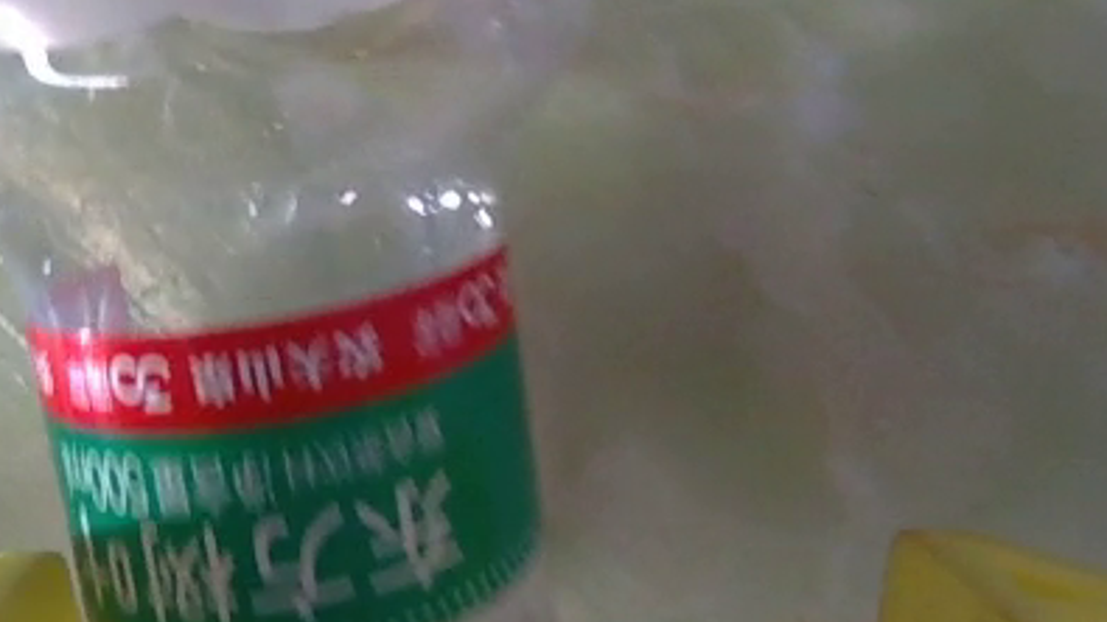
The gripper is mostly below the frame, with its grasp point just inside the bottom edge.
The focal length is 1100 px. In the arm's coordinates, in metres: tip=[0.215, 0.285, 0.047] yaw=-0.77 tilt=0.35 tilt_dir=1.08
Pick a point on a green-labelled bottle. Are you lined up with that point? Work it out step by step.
Green-labelled bottle: pixel (298, 530)
Where the gripper would land: (479, 594)
Offset right in the image ≈ -0.011 m
Offset up in the image ≈ 0.011 m
Image right, in the arm's axes = (cos(yaw), sin(yaw)) = (cos(-0.77), sin(-0.77)) = (0.718, -0.696)
Image up, in the arm's axes = (-sin(yaw), cos(yaw)) = (0.696, 0.718)
Move = offset right × image right + offset up × image up = -0.011 × (0.718, -0.696) + 0.011 × (0.696, 0.718) = (0.000, 0.016) m
Goal = tip + move = (0.215, 0.285) + (0.000, 0.016) = (0.215, 0.301) m
Length of the move = √(0.000² + 0.016²) = 0.016 m
Lined up (within 0.02 m)? 0.016 < 0.02, so yes
